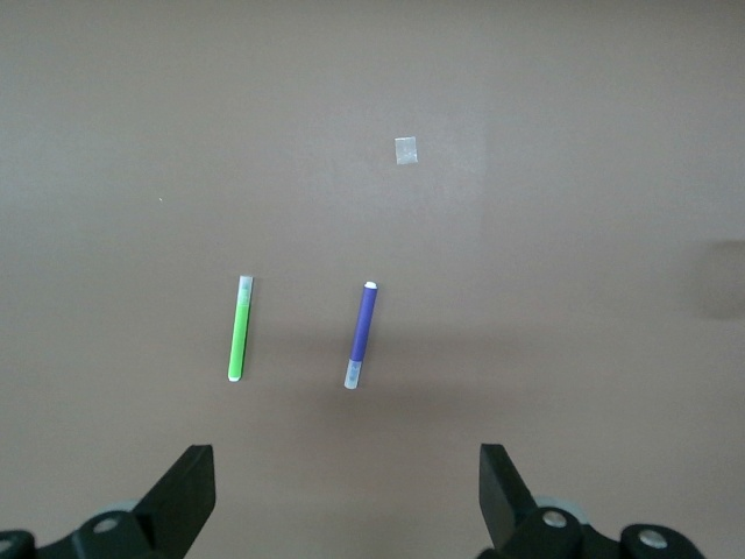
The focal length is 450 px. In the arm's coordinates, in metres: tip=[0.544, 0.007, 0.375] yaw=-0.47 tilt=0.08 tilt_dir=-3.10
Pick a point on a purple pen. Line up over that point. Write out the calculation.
Purple pen: at (370, 288)
Spot straight below the gripper: (391, 295)
Error right in the image ≈ -0.024 m
Error up in the image ≈ 0.010 m
Image right, in the arm's axes = (cos(yaw), sin(yaw)) = (cos(-0.47), sin(-0.47)) = (0.892, -0.453)
Image up, in the arm's axes = (-sin(yaw), cos(yaw)) = (0.453, 0.892)
Move = error right × image right + error up × image up = -0.024 × (0.892, -0.453) + 0.010 × (0.453, 0.892) = (-0.017, 0.020) m
Goal = tip + move = (0.544, 0.007) + (-0.017, 0.020) = (0.527, 0.027) m
Length of the move = √((-0.017)² + 0.020²) = 0.026 m
Already lined up (within 0.02 m)? 0.026 ≥ 0.02, so no
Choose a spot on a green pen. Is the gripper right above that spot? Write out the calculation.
Green pen: at (247, 282)
Spot straight below the gripper: (391, 295)
Error right in the image ≈ -0.175 m
Error up in the image ≈ 0.018 m
Image right, in the arm's axes = (cos(yaw), sin(yaw)) = (cos(-0.47), sin(-0.47)) = (0.892, -0.453)
Image up, in the arm's axes = (-sin(yaw), cos(yaw)) = (0.453, 0.892)
Move = error right × image right + error up × image up = -0.175 × (0.892, -0.453) + 0.018 × (0.453, 0.892) = (-0.148, 0.095) m
Goal = tip + move = (0.544, 0.007) + (-0.148, 0.095) = (0.396, 0.102) m
Length of the move = √((-0.148)² + 0.095²) = 0.176 m
Lined up (within 0.02 m)? 0.176 ≥ 0.02, so no
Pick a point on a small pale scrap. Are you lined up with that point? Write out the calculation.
Small pale scrap: at (404, 144)
Spot straight below the gripper: (391, 295)
Error right in the image ≈ 0.017 m
Error up in the image ≈ 0.176 m
Image right, in the arm's axes = (cos(yaw), sin(yaw)) = (cos(-0.47), sin(-0.47)) = (0.892, -0.453)
Image up, in the arm's axes = (-sin(yaw), cos(yaw)) = (0.453, 0.892)
Move = error right × image right + error up × image up = 0.017 × (0.892, -0.453) + 0.176 × (0.453, 0.892) = (0.095, 0.149) m
Goal = tip + move = (0.544, 0.007) + (0.095, 0.149) = (0.639, 0.156) m
Length of the move = √(0.095² + 0.149²) = 0.177 m
Lined up (within 0.02 m)? 0.177 ≥ 0.02, so no
